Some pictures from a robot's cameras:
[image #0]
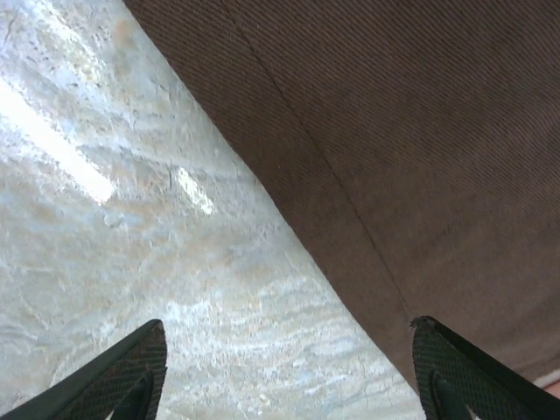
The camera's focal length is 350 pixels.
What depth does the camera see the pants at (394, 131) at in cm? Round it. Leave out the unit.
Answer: 12
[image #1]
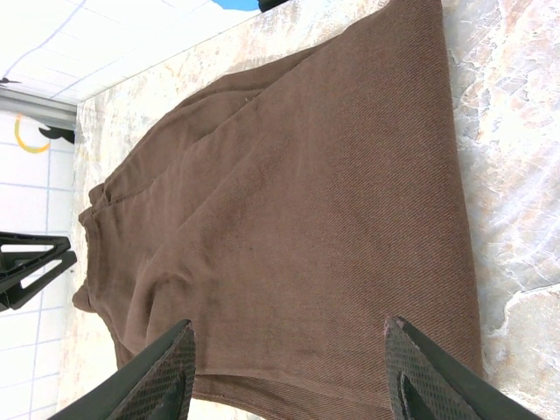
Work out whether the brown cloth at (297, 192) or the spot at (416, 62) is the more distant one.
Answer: brown cloth at (297, 192)
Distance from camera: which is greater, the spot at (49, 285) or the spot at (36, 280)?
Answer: spot at (49, 285)
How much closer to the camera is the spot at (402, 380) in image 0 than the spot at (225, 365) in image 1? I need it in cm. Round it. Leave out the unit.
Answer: 7
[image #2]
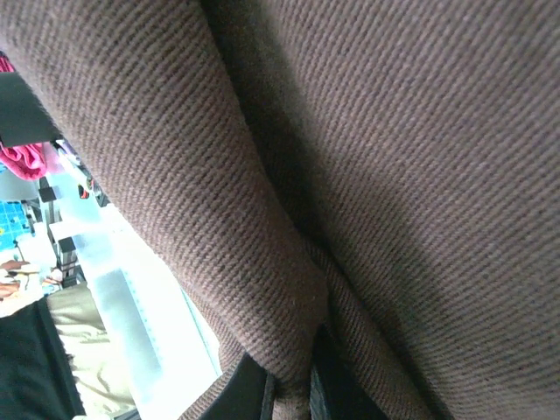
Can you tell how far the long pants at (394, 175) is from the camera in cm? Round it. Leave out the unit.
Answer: 7
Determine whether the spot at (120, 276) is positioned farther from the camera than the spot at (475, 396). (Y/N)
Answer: Y
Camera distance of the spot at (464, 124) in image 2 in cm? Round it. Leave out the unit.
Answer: 6
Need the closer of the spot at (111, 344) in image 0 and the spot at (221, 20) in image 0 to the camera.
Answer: spot at (221, 20) in image 0
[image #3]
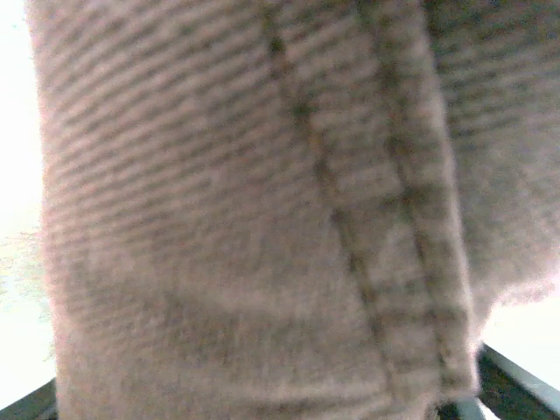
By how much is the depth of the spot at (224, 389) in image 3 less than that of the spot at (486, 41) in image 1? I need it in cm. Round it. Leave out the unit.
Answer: 10
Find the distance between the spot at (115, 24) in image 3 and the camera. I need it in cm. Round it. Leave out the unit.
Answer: 7
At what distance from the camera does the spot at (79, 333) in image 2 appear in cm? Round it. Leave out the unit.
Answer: 94
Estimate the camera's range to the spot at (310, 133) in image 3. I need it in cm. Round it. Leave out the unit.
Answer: 7
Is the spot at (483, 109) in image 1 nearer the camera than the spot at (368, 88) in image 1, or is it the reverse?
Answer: spot at (483, 109) in image 1
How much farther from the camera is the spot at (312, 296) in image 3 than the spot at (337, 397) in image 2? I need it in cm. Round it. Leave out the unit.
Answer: 2
